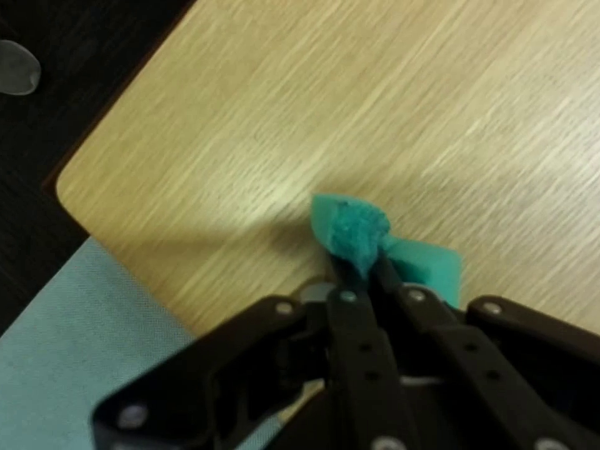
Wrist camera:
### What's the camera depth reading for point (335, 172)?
Roughly 177mm

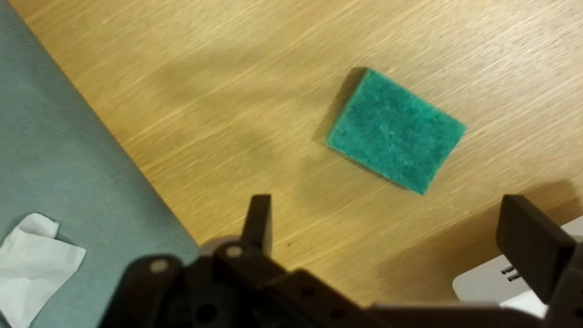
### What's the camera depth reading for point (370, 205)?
Roughly 333mm

